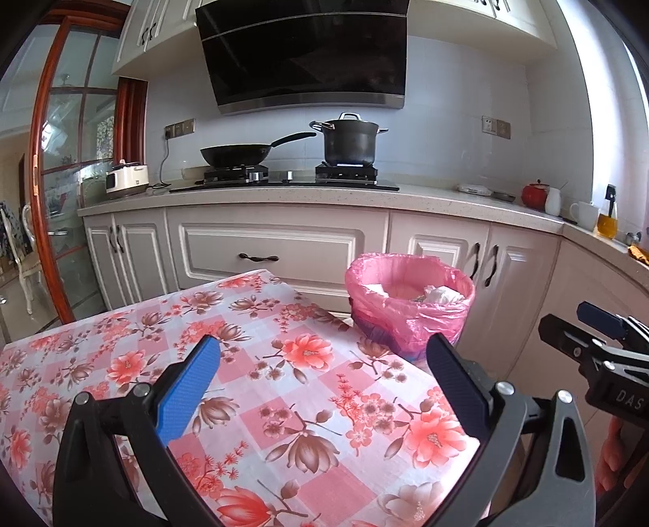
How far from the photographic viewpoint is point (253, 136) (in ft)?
3.68

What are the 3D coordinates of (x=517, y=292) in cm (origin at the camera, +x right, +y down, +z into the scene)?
(62.1, 8.3, 62.0)

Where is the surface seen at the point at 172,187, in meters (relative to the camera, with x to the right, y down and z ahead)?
(-0.744, -0.391, 1.036)

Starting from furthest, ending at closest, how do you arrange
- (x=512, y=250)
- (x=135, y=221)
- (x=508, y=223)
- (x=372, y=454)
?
(x=135, y=221), (x=512, y=250), (x=508, y=223), (x=372, y=454)

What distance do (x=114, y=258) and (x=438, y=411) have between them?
1.33 metres

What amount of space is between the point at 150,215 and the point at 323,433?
0.91 m

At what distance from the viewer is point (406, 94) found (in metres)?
0.92

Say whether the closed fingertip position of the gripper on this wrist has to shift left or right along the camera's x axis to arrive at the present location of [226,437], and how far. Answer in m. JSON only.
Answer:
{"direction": "left", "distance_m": 0.105}

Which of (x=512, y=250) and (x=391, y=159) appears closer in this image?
(x=512, y=250)

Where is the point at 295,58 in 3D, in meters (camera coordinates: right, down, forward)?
(-0.117, -0.882, 0.780)

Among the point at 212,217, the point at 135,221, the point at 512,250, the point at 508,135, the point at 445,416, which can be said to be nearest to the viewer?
the point at 445,416

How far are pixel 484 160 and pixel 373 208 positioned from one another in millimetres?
829

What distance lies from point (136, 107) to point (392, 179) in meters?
1.75

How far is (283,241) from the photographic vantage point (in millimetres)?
703

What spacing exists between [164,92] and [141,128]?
289 millimetres

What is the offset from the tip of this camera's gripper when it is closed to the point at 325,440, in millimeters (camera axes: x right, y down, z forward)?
(3, 149, 88)

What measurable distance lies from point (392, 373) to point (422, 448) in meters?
0.12

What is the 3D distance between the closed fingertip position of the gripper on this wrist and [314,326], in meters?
0.29

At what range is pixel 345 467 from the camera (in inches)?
7.38

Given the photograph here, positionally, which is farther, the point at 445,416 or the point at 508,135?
the point at 508,135

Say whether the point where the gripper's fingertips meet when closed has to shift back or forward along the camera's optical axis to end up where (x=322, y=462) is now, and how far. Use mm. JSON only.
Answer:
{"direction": "forward", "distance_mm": 63}

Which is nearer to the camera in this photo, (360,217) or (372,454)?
(372,454)

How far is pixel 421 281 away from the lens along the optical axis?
0.54m

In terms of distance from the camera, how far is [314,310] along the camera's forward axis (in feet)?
1.51

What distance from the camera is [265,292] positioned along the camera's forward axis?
1.708 ft

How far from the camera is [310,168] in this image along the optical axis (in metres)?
1.15

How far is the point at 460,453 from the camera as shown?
18.3 cm
